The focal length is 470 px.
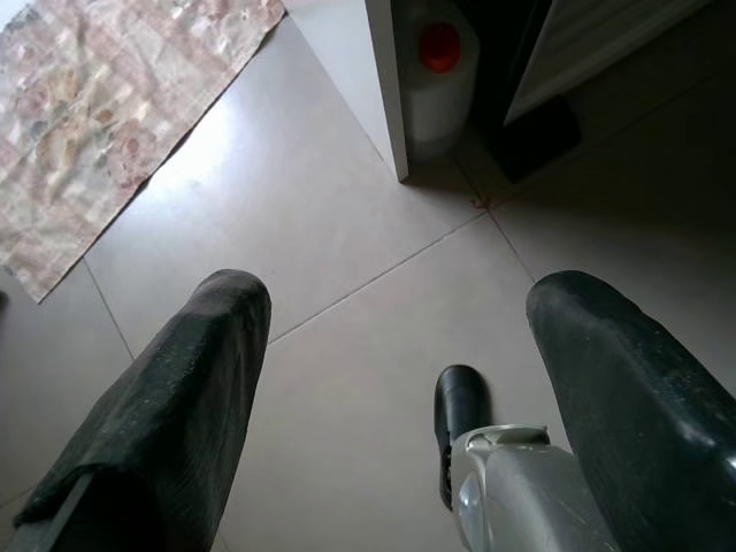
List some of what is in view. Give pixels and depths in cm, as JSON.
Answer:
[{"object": "patterned rug", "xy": [104, 102], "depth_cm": 76.8}]

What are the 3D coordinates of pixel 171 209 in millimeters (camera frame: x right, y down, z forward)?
(-316, -106, 739)

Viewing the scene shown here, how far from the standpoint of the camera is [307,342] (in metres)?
0.692

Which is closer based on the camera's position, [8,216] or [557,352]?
[557,352]

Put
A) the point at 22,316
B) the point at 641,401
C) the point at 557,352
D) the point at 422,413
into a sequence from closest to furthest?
the point at 641,401 → the point at 557,352 → the point at 422,413 → the point at 22,316

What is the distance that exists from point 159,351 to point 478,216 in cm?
63.6

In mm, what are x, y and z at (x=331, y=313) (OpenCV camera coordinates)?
(-58, 54, 690)

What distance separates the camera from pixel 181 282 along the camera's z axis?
0.728m

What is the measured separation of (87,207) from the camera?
2.489 ft

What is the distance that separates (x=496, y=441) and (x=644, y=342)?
1.036 feet

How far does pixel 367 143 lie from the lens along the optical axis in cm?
69.9

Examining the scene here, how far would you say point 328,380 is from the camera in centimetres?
68.3

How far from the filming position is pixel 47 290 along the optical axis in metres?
0.760

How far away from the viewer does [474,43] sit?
0.464m

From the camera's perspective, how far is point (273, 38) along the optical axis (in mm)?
734

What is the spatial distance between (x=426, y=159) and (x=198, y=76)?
396 millimetres

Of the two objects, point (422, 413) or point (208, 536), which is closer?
point (208, 536)

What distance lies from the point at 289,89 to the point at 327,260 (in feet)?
0.905
